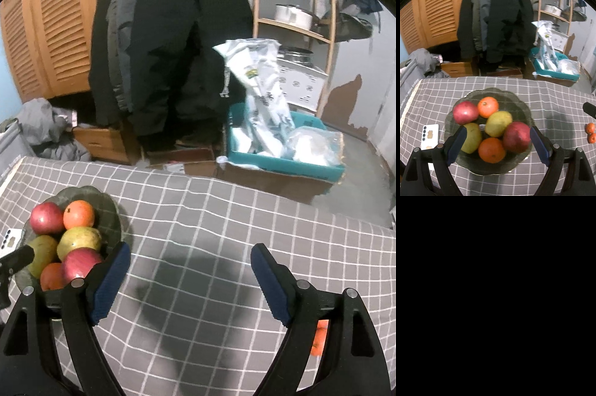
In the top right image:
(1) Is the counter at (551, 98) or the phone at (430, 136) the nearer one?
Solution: phone
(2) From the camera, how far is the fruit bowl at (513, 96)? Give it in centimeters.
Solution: 27
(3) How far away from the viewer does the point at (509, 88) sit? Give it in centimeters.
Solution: 33
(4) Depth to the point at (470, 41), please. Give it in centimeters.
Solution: 47
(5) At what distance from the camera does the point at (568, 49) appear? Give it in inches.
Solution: 45
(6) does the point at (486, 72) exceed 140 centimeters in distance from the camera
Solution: Nope.
